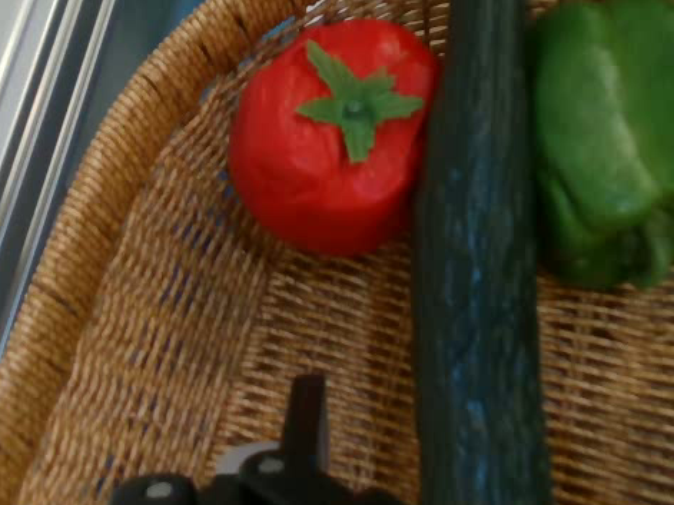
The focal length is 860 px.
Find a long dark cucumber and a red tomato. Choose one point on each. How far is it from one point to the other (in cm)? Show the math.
Long dark cucumber: pixel (477, 278), depth ≈ 22.6 cm
Red tomato: pixel (325, 142), depth ≈ 25.3 cm
Offset across the image ≈ 5.6 cm
Depth offset = 25.3 − 22.6 = 2.7 cm
Total distance = √(offset across the image² + depth offset²) = √(5.6² + 2.7²) = 6.2 cm
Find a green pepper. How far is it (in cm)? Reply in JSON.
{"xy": [638, 156], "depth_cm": 24.0}
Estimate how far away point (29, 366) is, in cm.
24.6
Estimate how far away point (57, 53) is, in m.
0.421
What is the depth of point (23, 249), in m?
0.393
